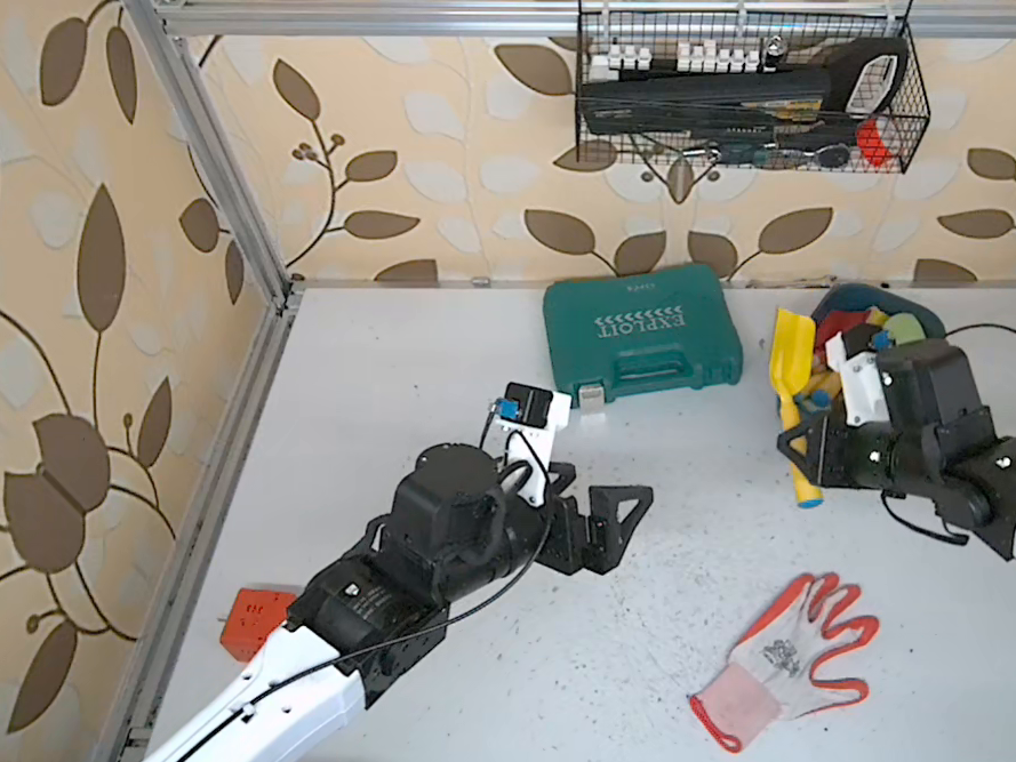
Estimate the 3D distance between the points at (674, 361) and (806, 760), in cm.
49.0
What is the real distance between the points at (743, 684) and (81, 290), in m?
0.78
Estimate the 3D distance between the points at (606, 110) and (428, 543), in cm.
48.6
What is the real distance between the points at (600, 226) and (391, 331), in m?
0.33
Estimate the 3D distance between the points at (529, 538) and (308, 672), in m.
0.19
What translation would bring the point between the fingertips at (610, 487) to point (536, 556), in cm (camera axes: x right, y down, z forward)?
-5.7, 4.2, -8.8
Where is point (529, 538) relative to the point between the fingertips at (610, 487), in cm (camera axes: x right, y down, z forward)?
-6.1, 2.5, -10.1
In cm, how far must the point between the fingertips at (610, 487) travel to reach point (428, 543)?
22.8
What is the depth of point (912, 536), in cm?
71.4
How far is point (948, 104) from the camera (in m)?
1.03
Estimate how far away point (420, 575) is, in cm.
56.7
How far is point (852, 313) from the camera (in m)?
1.12
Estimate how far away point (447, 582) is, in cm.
59.1
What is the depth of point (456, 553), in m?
0.58
